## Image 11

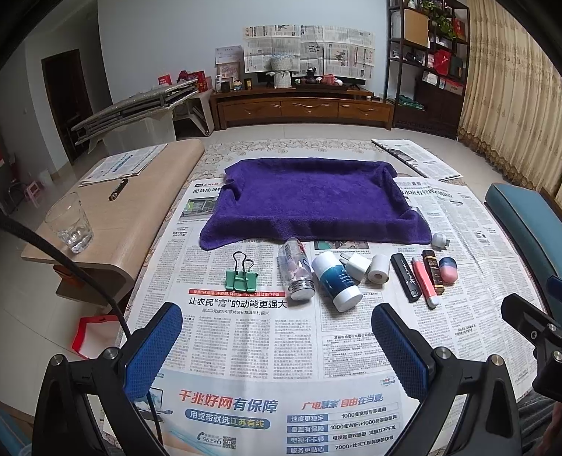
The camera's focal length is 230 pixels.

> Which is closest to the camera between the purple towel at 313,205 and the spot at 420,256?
spot at 420,256
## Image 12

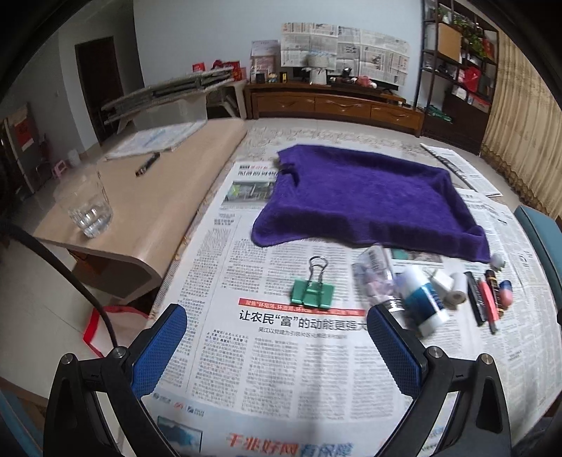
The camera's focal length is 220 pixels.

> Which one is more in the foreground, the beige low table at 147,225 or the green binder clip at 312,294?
green binder clip
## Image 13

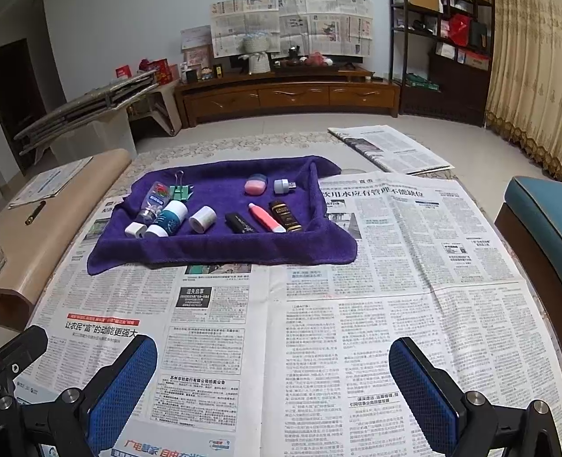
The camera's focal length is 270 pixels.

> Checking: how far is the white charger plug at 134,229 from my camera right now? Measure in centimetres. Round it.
37
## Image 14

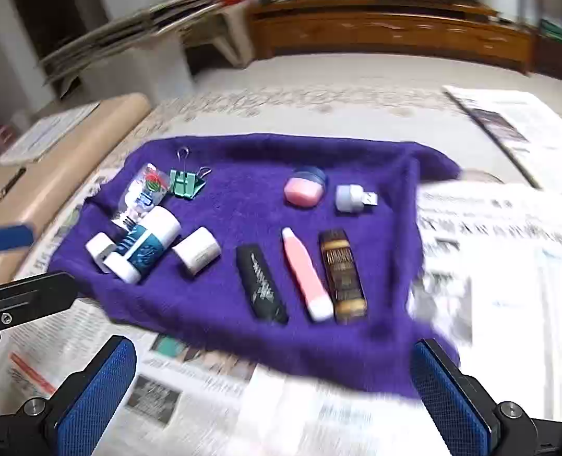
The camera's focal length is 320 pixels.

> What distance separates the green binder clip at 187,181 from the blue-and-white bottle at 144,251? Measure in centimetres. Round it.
11
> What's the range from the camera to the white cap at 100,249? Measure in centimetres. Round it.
28
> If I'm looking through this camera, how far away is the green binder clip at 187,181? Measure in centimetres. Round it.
34
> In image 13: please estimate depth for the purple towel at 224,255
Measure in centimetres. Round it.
34
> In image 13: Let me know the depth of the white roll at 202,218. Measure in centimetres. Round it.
38
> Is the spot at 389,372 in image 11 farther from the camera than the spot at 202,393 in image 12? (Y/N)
Y
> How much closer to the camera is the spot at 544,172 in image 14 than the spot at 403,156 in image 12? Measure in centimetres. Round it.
18
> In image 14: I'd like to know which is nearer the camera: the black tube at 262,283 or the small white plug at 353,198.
black tube
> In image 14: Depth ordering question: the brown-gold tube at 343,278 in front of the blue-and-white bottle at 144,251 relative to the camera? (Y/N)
Y
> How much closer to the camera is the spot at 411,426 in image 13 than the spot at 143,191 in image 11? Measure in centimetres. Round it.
24
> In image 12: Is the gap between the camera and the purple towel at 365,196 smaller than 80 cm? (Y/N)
Y
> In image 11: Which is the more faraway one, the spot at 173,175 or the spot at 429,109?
spot at 429,109
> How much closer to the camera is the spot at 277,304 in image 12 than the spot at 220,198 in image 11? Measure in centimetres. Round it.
17
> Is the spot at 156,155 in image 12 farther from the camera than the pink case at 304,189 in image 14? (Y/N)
Y
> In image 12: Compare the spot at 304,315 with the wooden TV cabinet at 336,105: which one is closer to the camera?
spot at 304,315
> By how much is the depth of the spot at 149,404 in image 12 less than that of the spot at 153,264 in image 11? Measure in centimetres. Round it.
19
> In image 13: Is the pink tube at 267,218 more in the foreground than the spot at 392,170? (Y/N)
Y
